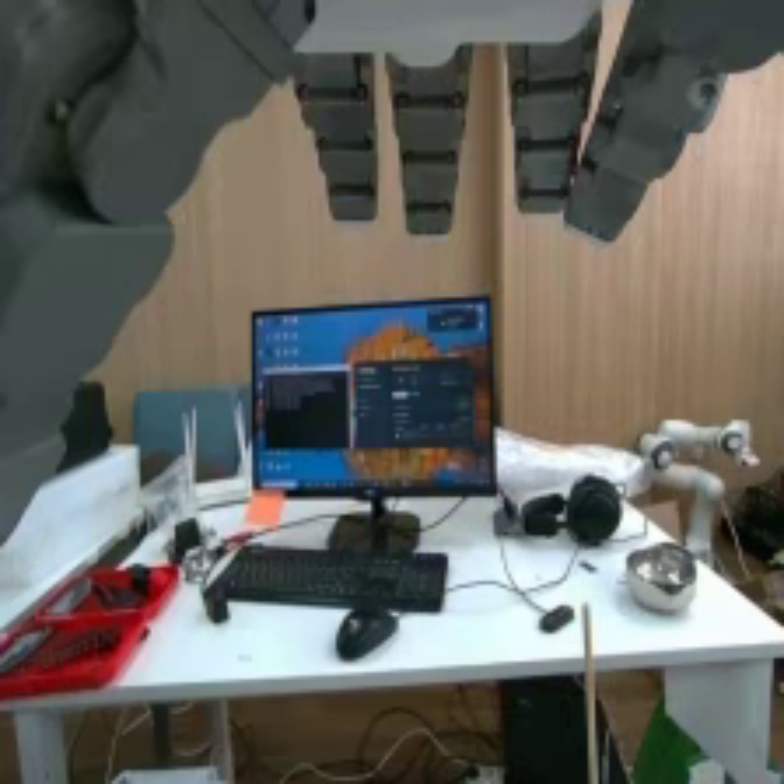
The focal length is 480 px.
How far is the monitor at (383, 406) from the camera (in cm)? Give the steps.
True size ≈ 53.5 cm
Edge pixels: (252, 410), (490, 404)
Apparent size = √((490 - 252)² + (410 - 404)²) = 238 px
Distance = focal length × true size / apparent size = 480 × 53.5 / 238 = 107.9 cm
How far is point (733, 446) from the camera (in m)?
2.388
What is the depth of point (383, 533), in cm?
106.2
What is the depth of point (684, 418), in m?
2.705
